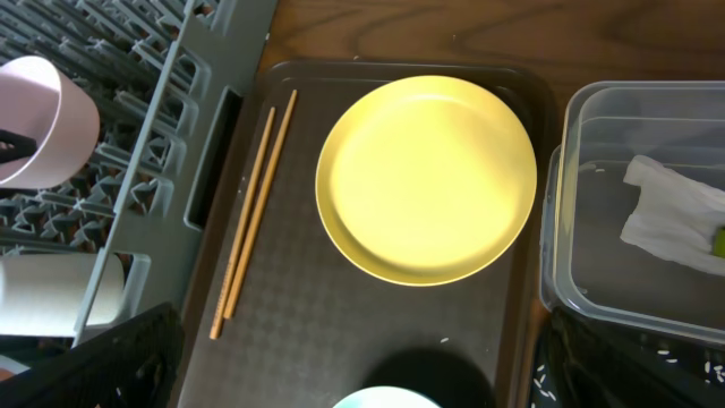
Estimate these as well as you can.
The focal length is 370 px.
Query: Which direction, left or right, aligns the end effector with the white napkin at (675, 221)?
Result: right
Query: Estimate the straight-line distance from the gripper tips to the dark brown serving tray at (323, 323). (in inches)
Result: about 9.5 in
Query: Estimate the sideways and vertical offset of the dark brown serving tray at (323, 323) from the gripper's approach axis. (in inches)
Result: left by 1.3 in / down by 6.3 in
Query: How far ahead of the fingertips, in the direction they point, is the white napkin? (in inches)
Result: about 6.0 in
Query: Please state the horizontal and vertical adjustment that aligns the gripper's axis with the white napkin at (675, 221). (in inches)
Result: right by 8.5 in / down by 1.8 in
